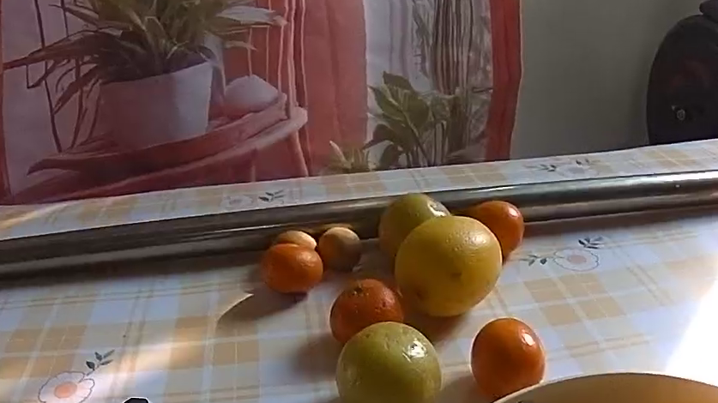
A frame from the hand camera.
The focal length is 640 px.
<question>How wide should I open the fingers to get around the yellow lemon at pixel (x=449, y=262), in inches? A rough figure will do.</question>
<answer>2 inches</answer>
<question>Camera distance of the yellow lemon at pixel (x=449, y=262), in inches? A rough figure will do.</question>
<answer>13 inches</answer>
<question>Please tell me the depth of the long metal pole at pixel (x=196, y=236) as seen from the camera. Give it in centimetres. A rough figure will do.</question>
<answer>42 centimetres</answer>
